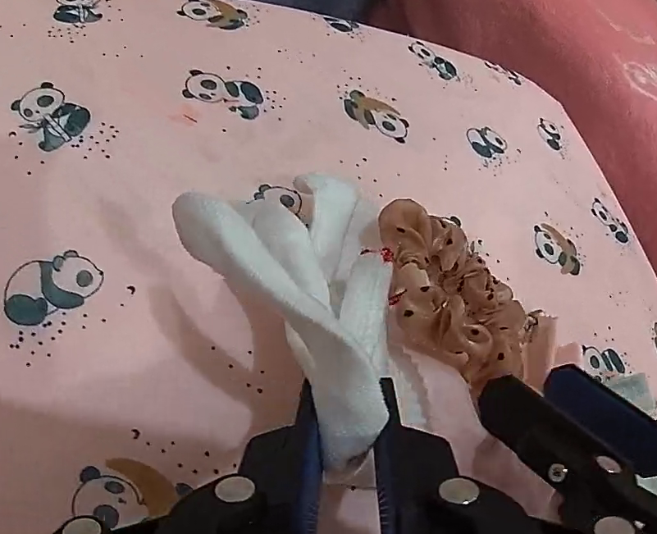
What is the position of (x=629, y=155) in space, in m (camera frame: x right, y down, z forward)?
(0.246, -0.092, 0.355)

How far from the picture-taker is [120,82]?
18.5cm

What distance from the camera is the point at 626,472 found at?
9.9 cm

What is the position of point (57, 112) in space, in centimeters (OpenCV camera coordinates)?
(-10.3, -5.8, 16.6)

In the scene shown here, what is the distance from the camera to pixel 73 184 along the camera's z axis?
156 mm

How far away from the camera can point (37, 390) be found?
121 mm

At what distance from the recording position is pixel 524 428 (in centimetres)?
12.7

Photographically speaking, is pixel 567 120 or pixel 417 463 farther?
pixel 567 120

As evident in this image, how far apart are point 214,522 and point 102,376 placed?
77mm

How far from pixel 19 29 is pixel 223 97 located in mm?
105

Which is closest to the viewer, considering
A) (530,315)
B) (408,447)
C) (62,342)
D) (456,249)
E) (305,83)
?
(408,447)

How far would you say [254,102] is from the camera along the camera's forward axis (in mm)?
207

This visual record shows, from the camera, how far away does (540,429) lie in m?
0.123

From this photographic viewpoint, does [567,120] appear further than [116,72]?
Yes

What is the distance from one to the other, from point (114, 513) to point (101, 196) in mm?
101

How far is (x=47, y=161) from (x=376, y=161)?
136 millimetres

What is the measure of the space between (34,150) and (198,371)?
0.325ft

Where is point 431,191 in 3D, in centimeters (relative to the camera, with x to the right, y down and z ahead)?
(4.7, -3.4, 22.3)

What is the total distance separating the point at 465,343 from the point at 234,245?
0.081 m

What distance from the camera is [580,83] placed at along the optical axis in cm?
36.8

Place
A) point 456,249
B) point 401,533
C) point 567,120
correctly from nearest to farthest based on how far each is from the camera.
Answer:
point 401,533
point 456,249
point 567,120

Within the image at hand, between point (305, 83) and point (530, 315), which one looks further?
point (305, 83)

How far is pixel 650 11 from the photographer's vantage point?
0.612 meters
